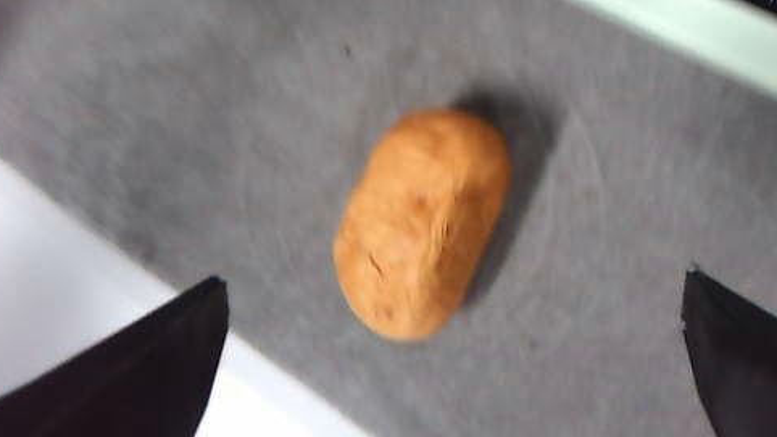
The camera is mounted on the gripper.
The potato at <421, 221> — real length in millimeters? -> 90
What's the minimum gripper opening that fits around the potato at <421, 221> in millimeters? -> 57
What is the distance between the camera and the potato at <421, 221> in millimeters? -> 258
